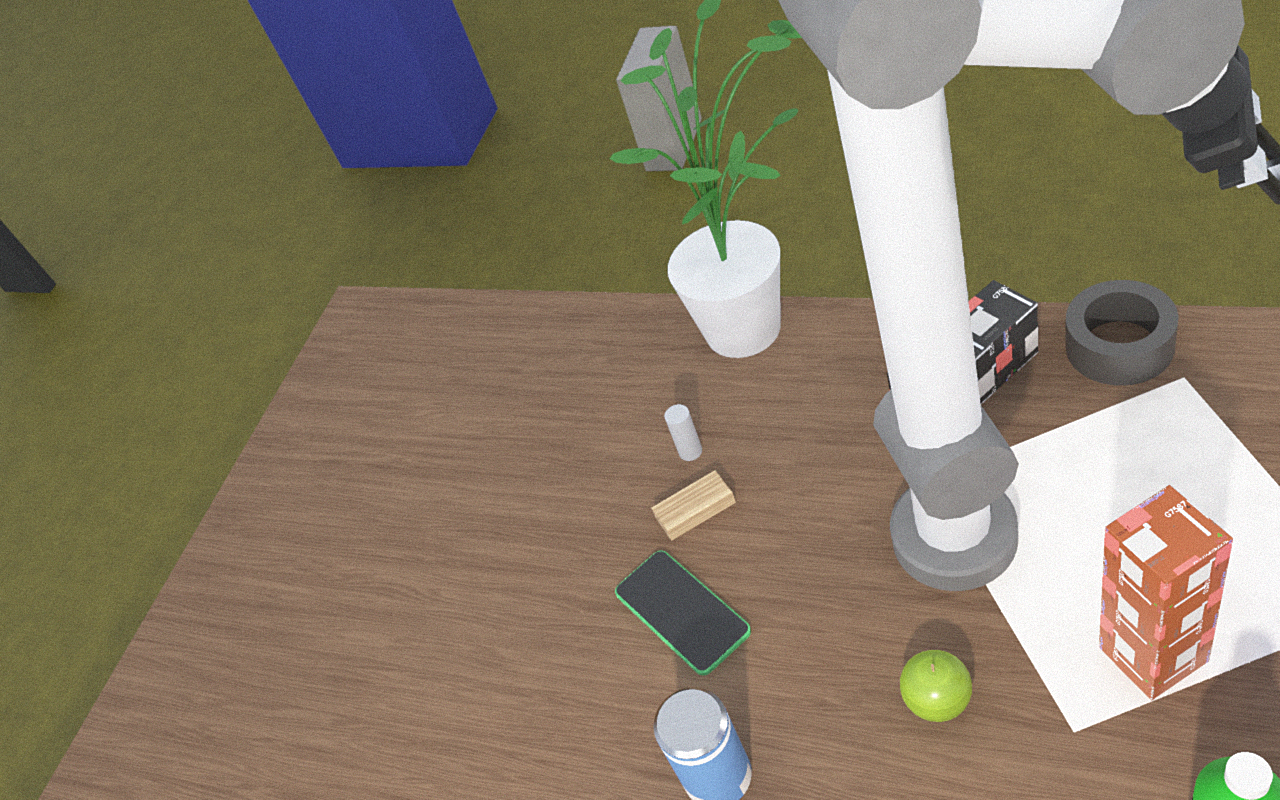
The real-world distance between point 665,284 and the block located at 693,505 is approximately 1.3 meters.
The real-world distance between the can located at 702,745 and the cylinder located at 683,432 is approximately 0.4 meters.
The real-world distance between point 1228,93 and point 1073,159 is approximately 1.7 meters.
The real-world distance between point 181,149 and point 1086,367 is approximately 2.9 meters.
